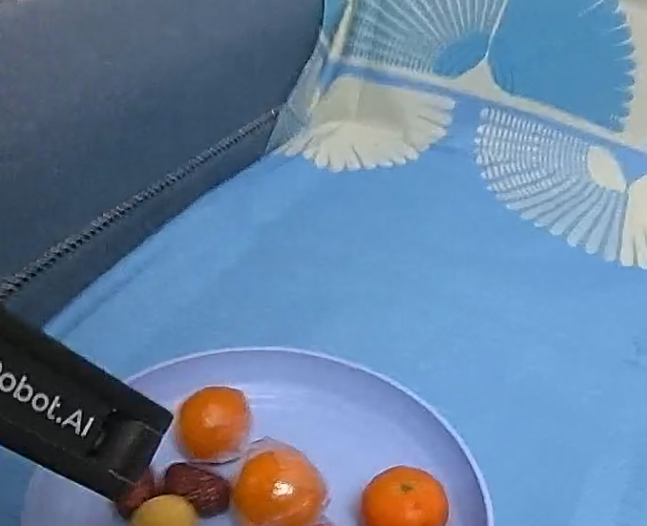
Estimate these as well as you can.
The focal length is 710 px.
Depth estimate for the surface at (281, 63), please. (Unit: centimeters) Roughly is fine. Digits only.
62
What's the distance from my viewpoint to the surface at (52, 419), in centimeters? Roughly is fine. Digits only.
11
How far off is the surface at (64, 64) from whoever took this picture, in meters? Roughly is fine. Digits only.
0.42
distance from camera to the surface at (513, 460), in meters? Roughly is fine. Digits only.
0.34
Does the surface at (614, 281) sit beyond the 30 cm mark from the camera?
yes
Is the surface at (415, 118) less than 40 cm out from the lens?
no
